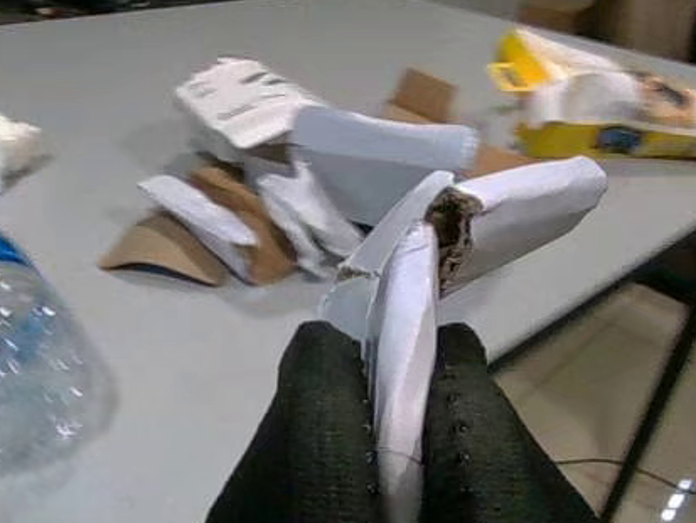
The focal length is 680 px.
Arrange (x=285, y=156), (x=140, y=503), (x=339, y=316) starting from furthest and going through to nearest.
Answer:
(x=285, y=156) → (x=140, y=503) → (x=339, y=316)

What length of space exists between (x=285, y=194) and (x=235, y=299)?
0.05 metres

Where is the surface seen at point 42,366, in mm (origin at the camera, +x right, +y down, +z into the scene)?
(-114, 39, 251)

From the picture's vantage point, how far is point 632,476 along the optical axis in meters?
0.93

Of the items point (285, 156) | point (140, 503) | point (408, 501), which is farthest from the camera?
point (285, 156)

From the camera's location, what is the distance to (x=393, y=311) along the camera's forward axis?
0.08 m

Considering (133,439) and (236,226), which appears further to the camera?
(236,226)

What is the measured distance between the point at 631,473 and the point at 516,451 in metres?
0.98

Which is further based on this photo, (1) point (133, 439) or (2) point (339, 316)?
(1) point (133, 439)

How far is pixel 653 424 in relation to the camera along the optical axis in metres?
0.88

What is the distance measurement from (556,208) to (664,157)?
468mm

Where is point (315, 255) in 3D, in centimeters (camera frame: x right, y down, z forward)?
(-1.6, -0.2, 33.1)

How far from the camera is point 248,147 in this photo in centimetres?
37.8

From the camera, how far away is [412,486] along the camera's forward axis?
0.223 feet

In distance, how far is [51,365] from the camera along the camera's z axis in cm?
25.4

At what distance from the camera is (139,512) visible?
0.709 feet

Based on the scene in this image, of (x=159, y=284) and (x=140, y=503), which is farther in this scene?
(x=159, y=284)

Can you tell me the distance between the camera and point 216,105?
1.377 ft

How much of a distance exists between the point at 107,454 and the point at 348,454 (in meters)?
0.20

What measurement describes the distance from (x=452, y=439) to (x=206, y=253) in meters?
0.28

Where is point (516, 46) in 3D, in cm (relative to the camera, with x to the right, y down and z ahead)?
(12.1, -15.4, 50.8)

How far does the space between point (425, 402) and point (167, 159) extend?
16.15 inches

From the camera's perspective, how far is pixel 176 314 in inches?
12.15
